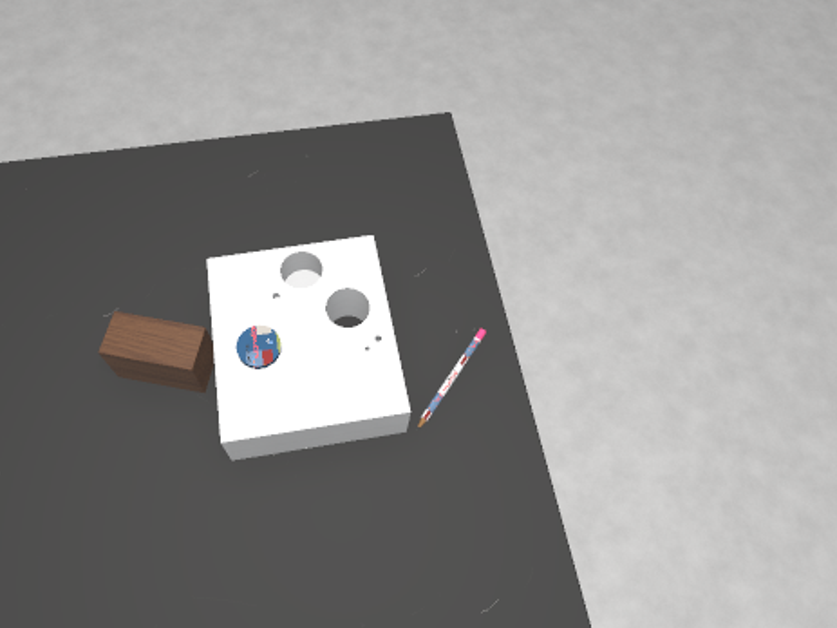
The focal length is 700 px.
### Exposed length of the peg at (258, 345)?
0.3 inches.

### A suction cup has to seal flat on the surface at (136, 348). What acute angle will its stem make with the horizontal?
89 degrees.

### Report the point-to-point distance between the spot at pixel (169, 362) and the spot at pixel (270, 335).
4.2 inches.

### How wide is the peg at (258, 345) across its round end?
1.8 inches.

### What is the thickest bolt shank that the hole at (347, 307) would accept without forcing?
1.9 inches.

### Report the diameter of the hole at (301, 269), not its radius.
1.8 inches.

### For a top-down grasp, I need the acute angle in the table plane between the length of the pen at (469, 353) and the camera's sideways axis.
57 degrees.

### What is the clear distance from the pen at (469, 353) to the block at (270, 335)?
0.4 inches.

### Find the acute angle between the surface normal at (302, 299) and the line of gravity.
0 degrees.

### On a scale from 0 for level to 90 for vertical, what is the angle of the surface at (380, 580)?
0 degrees.

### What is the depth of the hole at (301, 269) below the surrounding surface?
1.6 inches.

